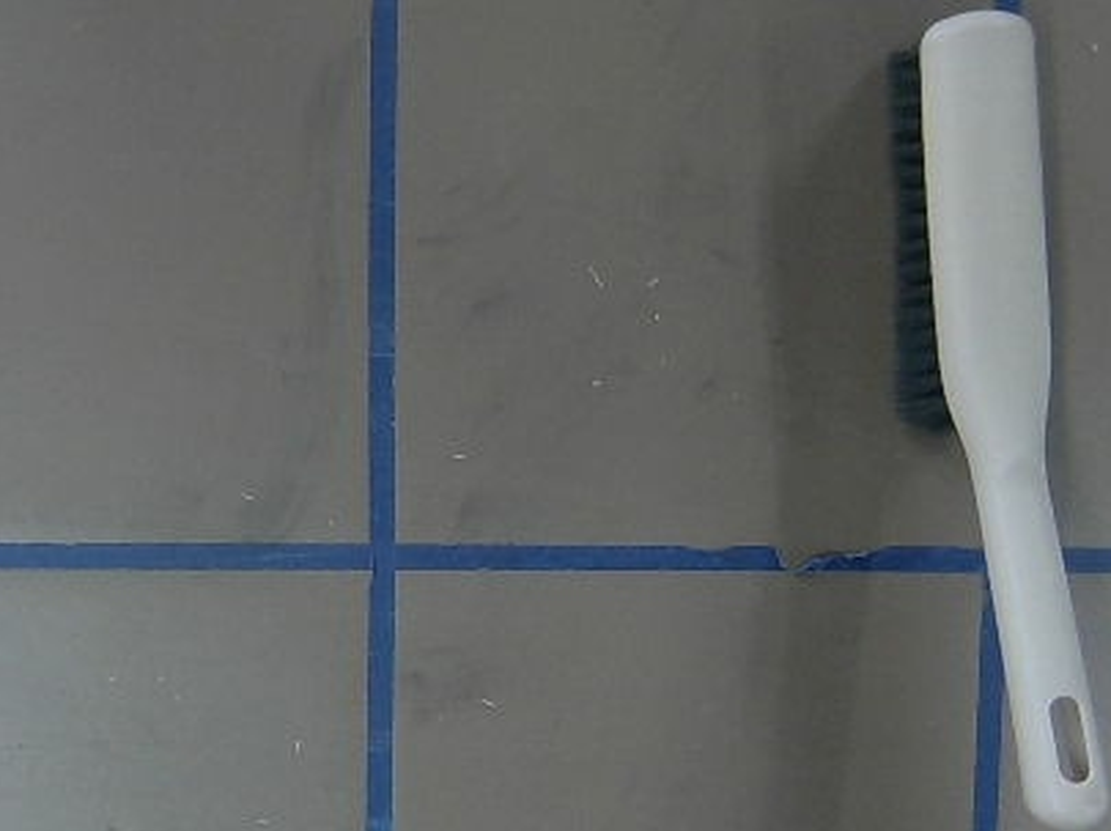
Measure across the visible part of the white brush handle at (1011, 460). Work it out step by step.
Actual size ≈ 27.0 cm
Opposite edges: (967, 16), (1048, 824)
Apparent size = √((1048 - 967)² + (824 - 16)²) = 812 px
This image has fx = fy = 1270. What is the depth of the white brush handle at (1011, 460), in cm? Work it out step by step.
Distance = focal length × actual size / apparent size = 1270 × 27.0 / 812 = 42.2 cm
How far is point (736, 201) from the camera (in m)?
0.480
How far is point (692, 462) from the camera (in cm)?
48.6
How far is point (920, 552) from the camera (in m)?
0.492
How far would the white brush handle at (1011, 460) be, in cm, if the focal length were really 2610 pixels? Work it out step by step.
Distance = focal length × actual size / apparent size = 2610 × 27.0 / 812 = 86.8 cm
